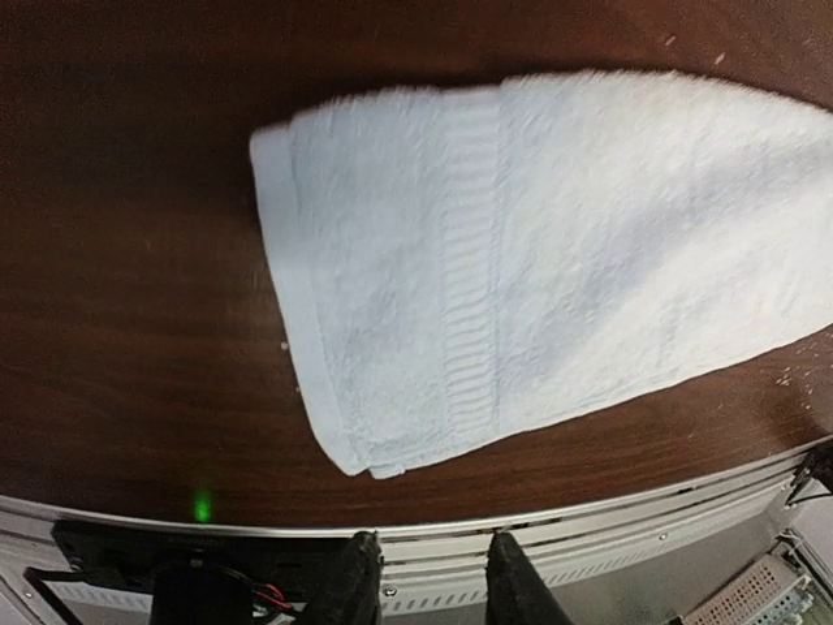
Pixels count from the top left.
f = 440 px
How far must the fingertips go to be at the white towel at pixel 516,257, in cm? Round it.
12 cm
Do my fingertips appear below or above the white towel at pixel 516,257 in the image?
below
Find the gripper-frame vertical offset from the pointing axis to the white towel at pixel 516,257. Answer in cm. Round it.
up 4 cm
